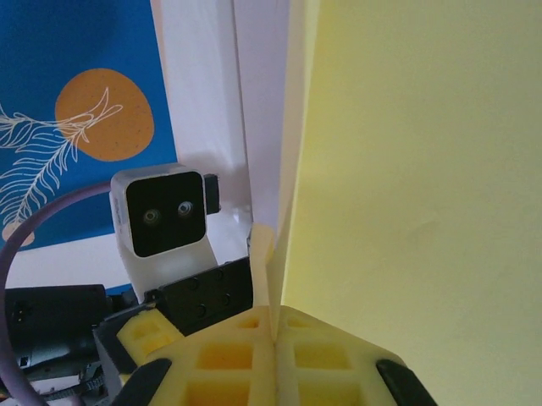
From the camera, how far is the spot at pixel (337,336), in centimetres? 7.3 cm
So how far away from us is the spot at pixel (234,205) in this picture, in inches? 28.8 in
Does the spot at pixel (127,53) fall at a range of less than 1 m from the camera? Yes
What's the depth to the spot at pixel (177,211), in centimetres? 18.4 cm
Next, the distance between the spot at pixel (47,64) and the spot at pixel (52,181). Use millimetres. 198 mm
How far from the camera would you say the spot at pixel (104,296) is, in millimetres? 226 mm
